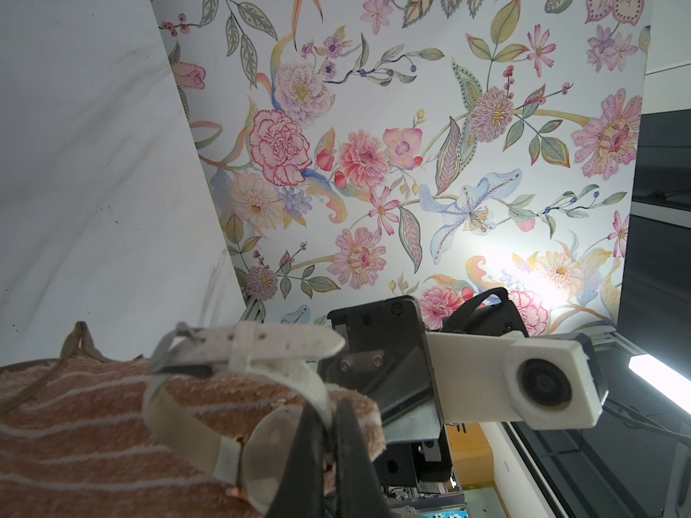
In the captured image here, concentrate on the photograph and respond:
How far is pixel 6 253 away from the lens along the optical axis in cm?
22.9

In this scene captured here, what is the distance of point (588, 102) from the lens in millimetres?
621

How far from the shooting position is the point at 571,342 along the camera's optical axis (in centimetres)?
13.4

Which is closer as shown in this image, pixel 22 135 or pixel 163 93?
pixel 22 135

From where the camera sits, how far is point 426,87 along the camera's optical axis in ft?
1.989

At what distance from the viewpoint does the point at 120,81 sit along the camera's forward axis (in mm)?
383

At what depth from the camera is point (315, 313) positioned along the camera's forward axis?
0.765 m

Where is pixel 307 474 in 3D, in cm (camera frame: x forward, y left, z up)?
(6.4, 0.8, -4.4)

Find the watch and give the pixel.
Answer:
(243, 353)

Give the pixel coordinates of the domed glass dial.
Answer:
[269,448]

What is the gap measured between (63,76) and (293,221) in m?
0.437

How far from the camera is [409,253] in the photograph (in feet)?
2.361

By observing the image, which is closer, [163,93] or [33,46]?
[33,46]

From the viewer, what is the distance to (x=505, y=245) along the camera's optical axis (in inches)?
28.24

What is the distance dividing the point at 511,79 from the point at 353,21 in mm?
344

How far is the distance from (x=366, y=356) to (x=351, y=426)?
0.300ft

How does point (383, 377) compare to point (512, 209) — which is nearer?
point (383, 377)

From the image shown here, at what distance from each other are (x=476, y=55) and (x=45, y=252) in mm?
741

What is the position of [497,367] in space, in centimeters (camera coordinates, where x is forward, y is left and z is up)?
(15.5, -8.0, -5.3)
